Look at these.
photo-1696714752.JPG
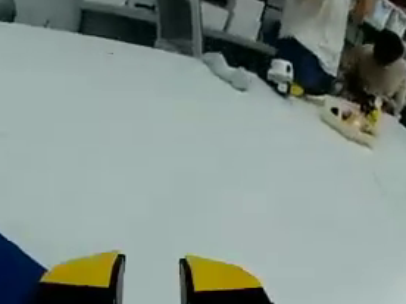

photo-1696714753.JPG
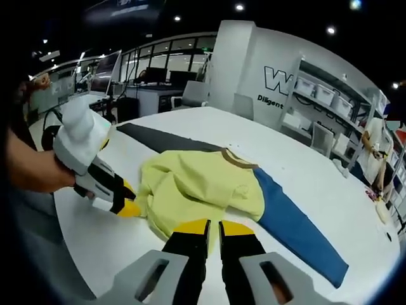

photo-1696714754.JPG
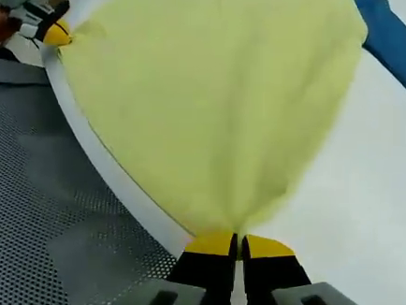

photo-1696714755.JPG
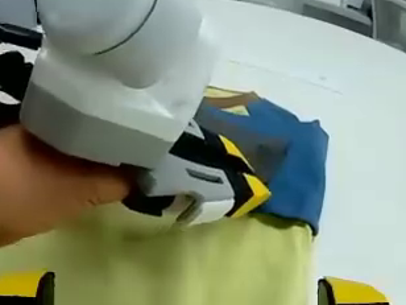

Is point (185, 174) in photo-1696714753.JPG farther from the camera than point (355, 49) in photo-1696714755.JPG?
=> no
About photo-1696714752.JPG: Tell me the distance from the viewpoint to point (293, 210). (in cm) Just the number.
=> 43.3
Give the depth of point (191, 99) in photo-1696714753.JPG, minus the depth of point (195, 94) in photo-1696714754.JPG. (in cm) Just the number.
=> 194.0
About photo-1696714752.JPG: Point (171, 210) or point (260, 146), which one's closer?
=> point (171, 210)
